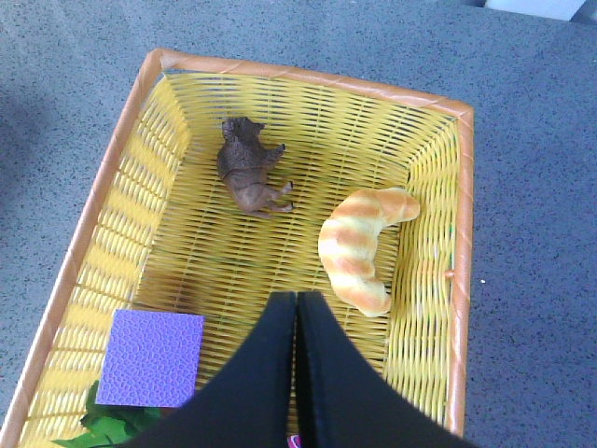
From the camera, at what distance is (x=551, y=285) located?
41.5 centimetres

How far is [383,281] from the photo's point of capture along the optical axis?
1.291ft

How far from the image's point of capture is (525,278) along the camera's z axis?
1.362 ft

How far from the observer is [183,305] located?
1.252 feet

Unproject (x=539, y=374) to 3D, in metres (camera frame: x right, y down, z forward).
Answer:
(0.205, 0.135, 0.388)

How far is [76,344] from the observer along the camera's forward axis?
1.076 ft

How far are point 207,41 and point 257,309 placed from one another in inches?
11.58

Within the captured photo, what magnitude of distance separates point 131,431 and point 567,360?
35.2cm

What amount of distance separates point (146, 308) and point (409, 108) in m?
0.28

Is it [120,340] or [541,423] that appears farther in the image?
[541,423]

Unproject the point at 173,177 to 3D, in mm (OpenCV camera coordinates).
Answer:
(-110, -32, 415)

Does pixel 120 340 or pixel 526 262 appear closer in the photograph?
pixel 120 340

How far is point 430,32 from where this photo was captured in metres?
0.50

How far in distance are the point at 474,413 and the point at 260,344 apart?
1.165ft

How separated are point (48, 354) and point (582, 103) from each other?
53.6 cm

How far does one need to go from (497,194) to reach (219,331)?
0.941 feet

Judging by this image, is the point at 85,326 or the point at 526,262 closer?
the point at 85,326

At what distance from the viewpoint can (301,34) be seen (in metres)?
0.50

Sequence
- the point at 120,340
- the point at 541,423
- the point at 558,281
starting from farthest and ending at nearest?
the point at 558,281, the point at 541,423, the point at 120,340

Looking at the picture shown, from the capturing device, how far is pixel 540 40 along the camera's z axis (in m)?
0.50

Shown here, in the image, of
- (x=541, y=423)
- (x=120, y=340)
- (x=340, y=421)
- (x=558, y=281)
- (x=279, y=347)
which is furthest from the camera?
(x=558, y=281)

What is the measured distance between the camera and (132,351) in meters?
0.31

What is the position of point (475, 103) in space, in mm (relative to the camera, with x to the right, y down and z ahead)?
(184, -113, 474)
